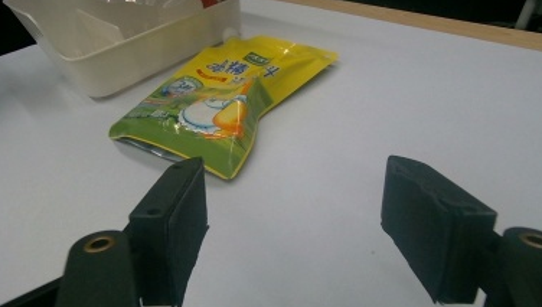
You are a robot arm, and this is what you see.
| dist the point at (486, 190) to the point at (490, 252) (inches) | 6.4 |
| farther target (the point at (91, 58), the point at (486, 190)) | point at (91, 58) |
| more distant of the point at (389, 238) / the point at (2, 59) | point at (2, 59) |
